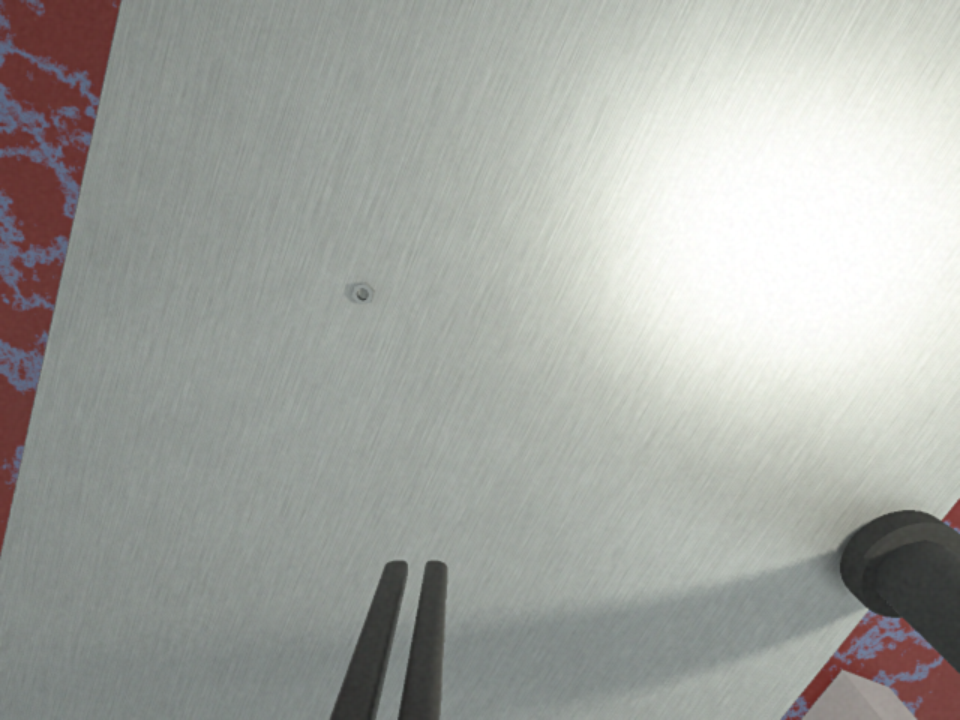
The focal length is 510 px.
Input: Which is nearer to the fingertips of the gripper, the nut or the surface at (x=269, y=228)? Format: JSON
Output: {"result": "nut"}
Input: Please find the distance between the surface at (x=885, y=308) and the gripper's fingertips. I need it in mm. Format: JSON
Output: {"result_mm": 385}
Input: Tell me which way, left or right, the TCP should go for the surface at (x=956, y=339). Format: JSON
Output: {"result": "right"}
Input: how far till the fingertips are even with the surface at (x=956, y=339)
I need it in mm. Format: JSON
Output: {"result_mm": 241}
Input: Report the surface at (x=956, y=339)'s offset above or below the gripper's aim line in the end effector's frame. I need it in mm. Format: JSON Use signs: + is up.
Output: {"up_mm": 17}
